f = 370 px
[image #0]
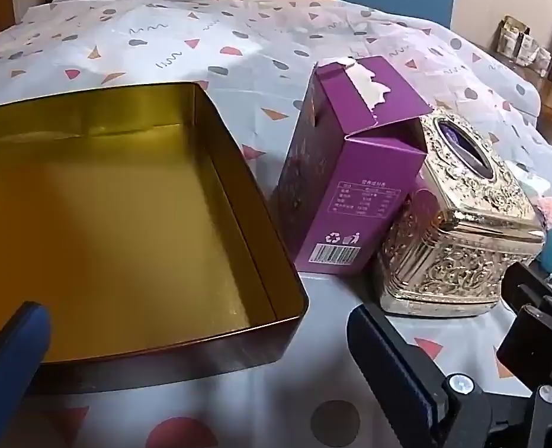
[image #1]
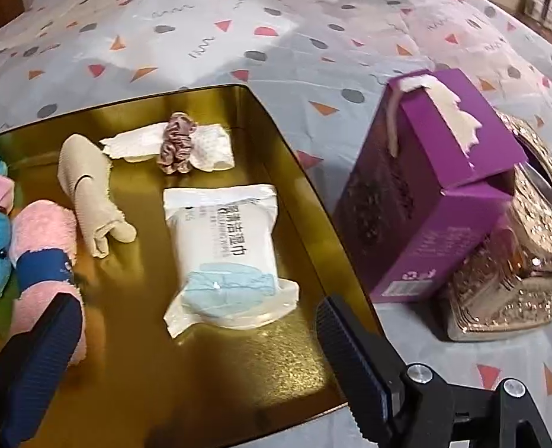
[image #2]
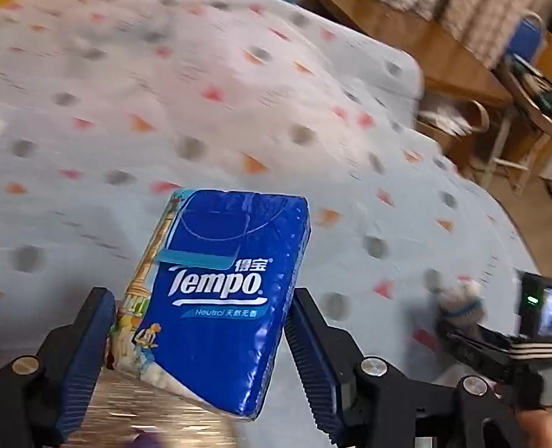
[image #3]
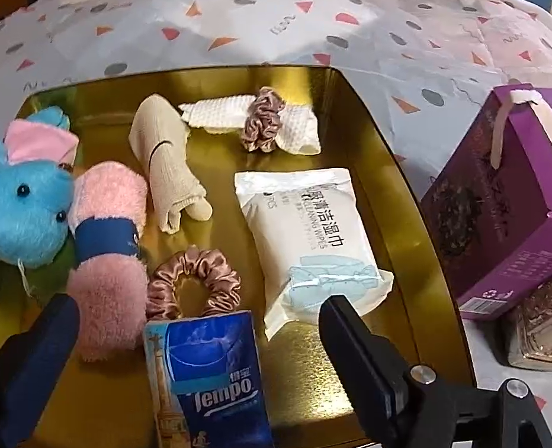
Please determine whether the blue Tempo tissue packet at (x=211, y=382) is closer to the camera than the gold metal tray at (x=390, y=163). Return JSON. {"result": true}
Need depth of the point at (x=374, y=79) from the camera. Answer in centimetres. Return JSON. {"result_cm": 39.0}
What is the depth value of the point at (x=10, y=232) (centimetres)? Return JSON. {"result_cm": 16.4}
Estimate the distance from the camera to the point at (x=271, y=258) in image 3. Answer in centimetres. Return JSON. {"result_cm": 20.7}
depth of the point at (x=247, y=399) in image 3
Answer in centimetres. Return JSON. {"result_cm": 15.7}
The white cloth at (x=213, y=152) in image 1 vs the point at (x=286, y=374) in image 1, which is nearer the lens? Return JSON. {"result": "point at (x=286, y=374) in image 1"}
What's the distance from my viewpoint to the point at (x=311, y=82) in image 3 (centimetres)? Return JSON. {"result_cm": 30.4}
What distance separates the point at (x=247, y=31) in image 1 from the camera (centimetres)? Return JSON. {"result_cm": 49.2}
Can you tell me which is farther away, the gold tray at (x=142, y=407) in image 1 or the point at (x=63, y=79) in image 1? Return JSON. {"result": "point at (x=63, y=79) in image 1"}
